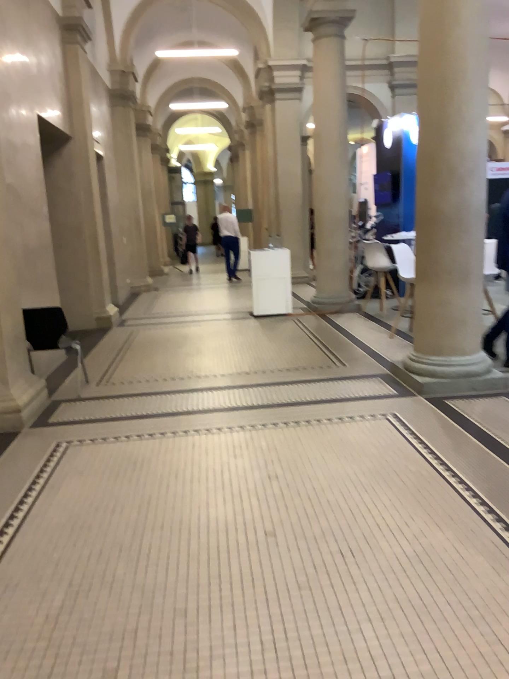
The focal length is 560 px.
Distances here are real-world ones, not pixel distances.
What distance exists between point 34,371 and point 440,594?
3568 millimetres

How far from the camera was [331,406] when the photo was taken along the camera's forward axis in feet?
14.5

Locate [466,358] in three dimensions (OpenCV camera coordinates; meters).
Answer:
(1.71, 0.21, 4.53)

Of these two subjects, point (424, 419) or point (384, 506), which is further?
point (424, 419)

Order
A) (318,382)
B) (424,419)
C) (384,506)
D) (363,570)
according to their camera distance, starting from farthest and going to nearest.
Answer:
(318,382) > (424,419) > (384,506) > (363,570)

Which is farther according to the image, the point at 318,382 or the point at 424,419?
the point at 318,382

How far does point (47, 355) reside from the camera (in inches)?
188

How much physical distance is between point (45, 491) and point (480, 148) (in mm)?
3836

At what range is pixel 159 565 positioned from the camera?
2.46 metres

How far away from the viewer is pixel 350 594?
2.20m

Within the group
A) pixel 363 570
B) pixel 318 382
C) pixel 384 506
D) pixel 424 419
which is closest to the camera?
pixel 363 570

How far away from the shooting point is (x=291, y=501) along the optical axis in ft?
9.71

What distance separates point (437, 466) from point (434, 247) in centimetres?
192

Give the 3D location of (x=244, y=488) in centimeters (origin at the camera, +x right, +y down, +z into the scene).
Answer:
(-5, 87, 314)

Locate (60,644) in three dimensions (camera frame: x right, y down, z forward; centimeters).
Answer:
(-69, 112, 202)

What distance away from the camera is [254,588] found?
7.43 feet

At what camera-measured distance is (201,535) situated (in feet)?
8.77

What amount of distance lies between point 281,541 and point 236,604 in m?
0.47

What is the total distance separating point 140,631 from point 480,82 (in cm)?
421

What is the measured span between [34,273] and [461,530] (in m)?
3.80

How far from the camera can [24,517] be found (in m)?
2.94

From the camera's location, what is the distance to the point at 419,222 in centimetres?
447
